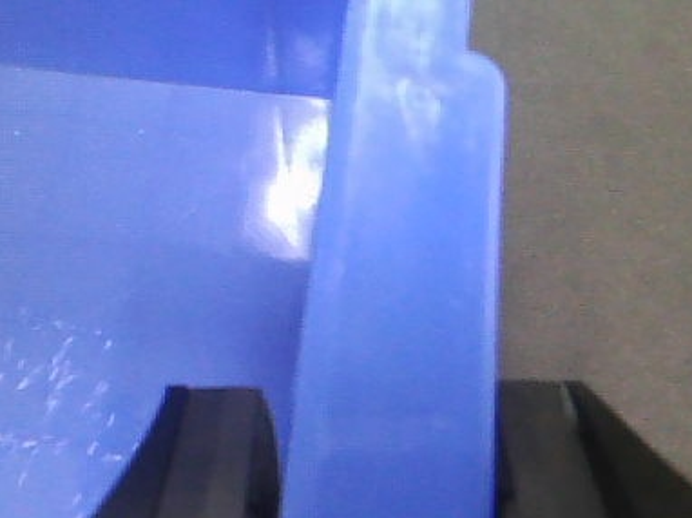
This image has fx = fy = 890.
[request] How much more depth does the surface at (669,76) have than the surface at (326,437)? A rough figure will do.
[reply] Approx. 44 cm
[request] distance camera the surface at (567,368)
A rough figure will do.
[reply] Approx. 44 cm
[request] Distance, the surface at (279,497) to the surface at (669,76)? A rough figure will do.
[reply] Approx. 50 cm
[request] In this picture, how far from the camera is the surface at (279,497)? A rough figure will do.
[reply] Approx. 10 cm
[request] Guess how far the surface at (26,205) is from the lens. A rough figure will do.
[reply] Approx. 30 cm
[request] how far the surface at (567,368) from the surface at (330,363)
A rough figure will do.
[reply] Approx. 36 cm
